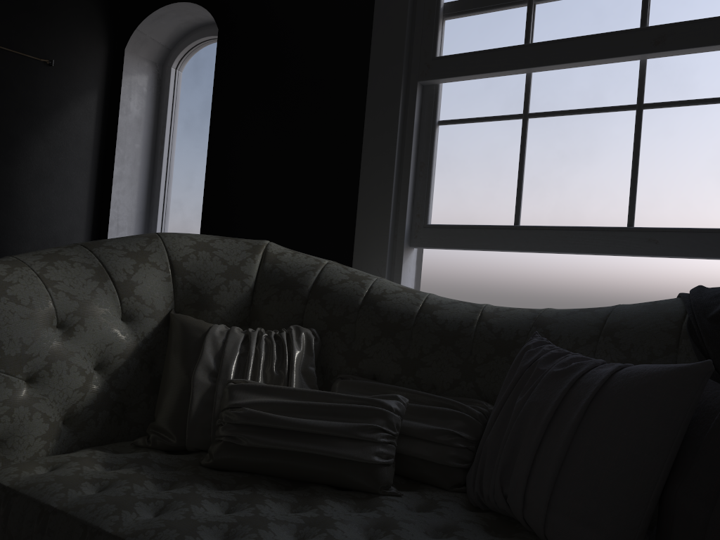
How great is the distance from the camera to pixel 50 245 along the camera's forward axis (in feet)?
12.3

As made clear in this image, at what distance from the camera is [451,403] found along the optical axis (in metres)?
1.78

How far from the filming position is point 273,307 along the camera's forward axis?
7.31 feet

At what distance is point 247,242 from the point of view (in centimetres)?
237

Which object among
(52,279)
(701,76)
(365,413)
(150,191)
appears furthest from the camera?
(150,191)

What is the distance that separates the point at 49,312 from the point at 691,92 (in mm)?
2258

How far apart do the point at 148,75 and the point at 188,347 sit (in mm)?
2832

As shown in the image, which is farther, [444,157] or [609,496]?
[444,157]

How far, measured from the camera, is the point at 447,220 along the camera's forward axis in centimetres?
269

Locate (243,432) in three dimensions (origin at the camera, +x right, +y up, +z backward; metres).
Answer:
(-0.31, -0.40, -1.65)

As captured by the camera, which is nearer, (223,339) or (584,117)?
(223,339)

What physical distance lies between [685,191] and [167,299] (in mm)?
1856

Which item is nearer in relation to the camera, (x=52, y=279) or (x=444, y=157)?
(x=52, y=279)

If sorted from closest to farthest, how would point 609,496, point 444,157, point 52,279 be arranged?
point 609,496, point 52,279, point 444,157

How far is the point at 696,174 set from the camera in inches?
86.4

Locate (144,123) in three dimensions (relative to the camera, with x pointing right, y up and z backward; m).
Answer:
(-1.44, 1.06, -4.15)

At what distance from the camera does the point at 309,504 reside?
4.89ft

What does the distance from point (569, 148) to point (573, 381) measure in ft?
4.23

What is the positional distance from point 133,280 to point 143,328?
0.52 feet

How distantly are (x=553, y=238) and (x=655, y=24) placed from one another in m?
0.83

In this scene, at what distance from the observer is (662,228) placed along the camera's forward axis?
222cm

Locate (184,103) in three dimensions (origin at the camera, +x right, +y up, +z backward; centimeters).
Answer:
(-117, 119, -416)

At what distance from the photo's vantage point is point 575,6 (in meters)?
2.40
